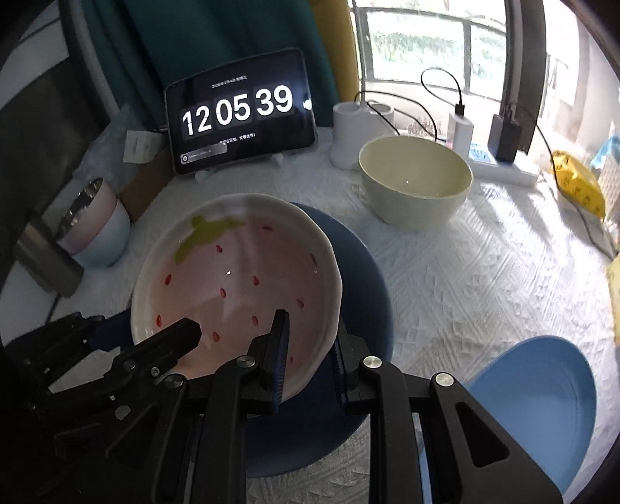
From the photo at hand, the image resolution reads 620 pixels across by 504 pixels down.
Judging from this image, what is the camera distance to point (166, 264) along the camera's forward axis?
136 millimetres

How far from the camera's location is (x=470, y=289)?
0.183 metres

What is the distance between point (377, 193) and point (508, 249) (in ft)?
0.555

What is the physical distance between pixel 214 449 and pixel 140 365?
66 mm

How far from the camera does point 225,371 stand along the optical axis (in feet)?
0.238

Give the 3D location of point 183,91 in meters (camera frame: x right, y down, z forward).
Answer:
(-0.210, -0.278, 0.299)

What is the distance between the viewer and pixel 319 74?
0.297m

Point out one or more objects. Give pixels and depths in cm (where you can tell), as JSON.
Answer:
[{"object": "pink strawberry-pattern plate", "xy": [240, 283], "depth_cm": 16.2}, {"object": "cream bowl", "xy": [415, 182], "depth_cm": 25.7}, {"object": "light blue plate", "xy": [535, 396]}, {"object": "dark blue plate", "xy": [368, 295], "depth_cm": 11.9}, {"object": "tablet clock", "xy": [238, 109], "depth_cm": 31.8}]

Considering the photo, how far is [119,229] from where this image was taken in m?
0.261

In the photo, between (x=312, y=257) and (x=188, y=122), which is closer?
(x=312, y=257)

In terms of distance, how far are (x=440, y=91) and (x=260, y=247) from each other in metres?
1.911

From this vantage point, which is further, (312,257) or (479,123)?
(479,123)

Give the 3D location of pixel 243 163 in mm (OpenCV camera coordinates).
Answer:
(-105, -151, 369)

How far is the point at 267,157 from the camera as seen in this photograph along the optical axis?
1.201ft

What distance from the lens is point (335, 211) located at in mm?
268

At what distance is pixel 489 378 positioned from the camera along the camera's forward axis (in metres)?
0.110

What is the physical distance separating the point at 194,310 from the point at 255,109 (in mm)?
314

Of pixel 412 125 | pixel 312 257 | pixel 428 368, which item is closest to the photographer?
pixel 312 257
